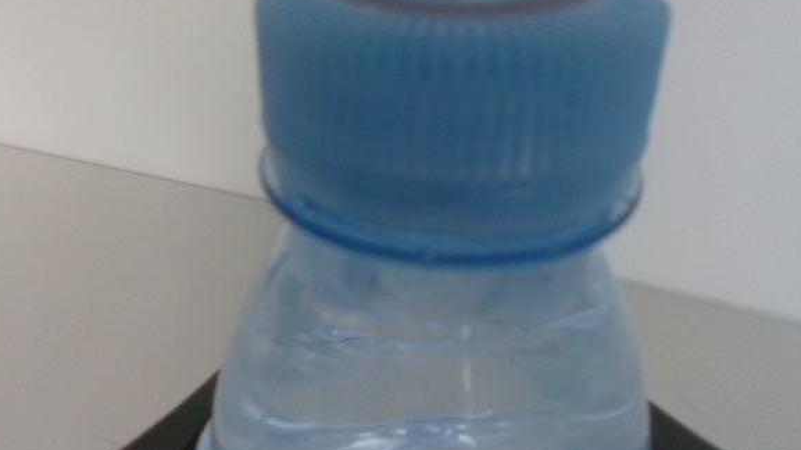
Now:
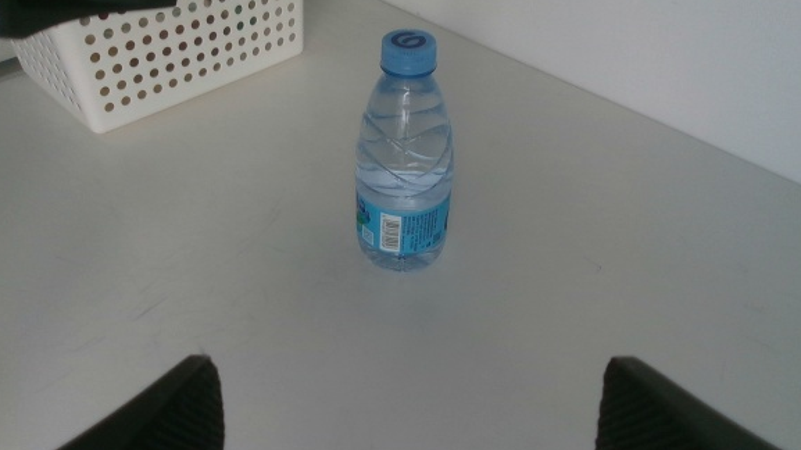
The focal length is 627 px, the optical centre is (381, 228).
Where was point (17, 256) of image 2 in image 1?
out of view
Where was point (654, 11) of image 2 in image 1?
[245, 80]
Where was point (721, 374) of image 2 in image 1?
out of view
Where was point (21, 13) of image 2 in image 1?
moved
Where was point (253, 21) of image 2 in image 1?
out of view
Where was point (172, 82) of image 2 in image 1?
out of view
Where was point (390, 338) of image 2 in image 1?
out of view
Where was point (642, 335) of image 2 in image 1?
out of view
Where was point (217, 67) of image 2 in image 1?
out of view
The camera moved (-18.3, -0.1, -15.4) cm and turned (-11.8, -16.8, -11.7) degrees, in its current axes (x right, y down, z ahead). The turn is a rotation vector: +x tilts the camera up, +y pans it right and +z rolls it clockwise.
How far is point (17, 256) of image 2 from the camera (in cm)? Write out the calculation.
In image 1: out of view, so can't triangulate
Depth ≈ 45.7 cm
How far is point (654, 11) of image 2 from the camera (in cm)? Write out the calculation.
In image 1: (245, 80)
Lens distortion: small
Corrected for the turn = (245, 80) rotated by (11.8, 16.8, 11.7) degrees = (476, -70)
Disparity in x = 476 - 654 = -178 px
Pixels from centre = 476 - 381 = 95 px
Depth = (focal length * move right - pixels from centre * move ahead) / disparity = (627 * (-18.3) - 95 * (-15.4)) / (-178) = (-11474.1 - (-1463)) / (-178) = -10011.1 / (-178) = 56.2 cm
